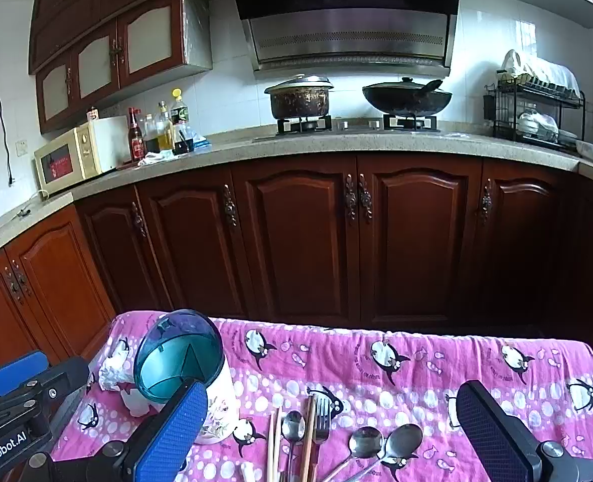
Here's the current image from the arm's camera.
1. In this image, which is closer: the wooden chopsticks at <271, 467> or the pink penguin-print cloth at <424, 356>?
The wooden chopsticks is nearer the lens.
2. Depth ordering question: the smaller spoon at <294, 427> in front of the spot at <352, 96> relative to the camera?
yes
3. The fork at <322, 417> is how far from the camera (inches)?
I'd say 13.8 inches.
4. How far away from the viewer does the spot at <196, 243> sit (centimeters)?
Approximately 111.7 centimeters.
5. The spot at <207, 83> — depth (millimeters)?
It's about 1395 millimeters away.
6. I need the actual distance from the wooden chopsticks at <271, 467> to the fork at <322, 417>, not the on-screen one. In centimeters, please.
My estimate is 9.7 centimeters.
